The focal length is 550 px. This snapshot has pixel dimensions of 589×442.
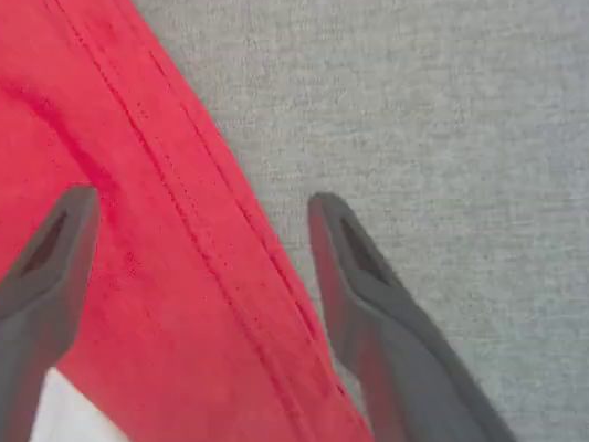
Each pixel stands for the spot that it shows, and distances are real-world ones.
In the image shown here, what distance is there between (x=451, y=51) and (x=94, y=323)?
13.6cm

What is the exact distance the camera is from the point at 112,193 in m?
0.166

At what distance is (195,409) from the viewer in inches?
6.34

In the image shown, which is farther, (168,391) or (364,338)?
(168,391)

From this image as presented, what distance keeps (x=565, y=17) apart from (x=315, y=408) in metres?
0.135

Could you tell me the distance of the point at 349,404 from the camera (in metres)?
0.161

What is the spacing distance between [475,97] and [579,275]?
2.18 inches

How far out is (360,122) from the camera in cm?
17.2

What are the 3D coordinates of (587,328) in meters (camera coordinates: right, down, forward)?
(0.075, 0.027, 0.165)

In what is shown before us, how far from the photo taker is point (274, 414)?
0.530ft

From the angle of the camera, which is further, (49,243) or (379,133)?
(379,133)

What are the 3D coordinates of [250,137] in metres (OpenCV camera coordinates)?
(-0.014, -0.026, 0.174)

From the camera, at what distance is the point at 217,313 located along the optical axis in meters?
0.163

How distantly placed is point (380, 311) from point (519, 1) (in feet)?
0.427

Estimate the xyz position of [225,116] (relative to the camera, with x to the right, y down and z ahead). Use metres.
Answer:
(-0.022, -0.034, 0.175)

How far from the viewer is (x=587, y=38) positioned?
0.172m

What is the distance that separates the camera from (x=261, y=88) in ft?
0.574

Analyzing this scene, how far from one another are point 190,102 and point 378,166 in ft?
0.201

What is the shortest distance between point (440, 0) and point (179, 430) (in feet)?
0.497

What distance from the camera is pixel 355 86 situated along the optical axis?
0.173m
